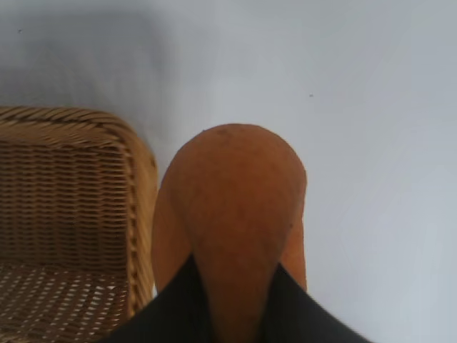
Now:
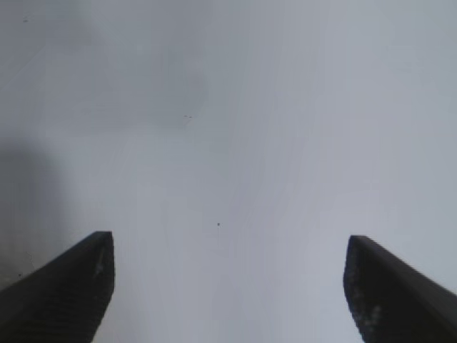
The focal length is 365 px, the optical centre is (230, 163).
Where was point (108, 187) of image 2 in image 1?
[209, 48]
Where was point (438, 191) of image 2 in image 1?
out of view
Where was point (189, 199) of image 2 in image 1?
[285, 65]
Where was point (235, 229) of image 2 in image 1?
[328, 99]
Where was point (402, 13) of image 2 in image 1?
out of view
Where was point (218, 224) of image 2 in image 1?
[311, 94]
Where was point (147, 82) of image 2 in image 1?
out of view
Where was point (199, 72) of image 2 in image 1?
out of view
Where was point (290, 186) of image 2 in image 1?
[392, 59]
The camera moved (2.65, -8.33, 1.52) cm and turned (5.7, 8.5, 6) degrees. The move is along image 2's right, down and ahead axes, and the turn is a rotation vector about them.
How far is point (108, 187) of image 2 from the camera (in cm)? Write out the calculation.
Same point in image 1: (209, 48)
Lens distortion: small
Without the rotation = (209, 48) rotated by (-5.7, -8.5, -6) degrees = (145, 90)
Disparity in y = 90 - 187 = -97 px
Pixels from centre = 90 - 163 = -73 px
Depth = (focal length × move down - pixels from centre × move ahead) / disparity = (365 × (-8.33) - (-73) × 1.52) / (-97) = (-3040.45 - (-110.96)) / (-97) = -2929.49 / (-97) = 30.2 cm
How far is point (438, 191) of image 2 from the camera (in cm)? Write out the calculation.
Same point in image 1: out of view, so can't triangulate
Depth ≈ 31.2 cm
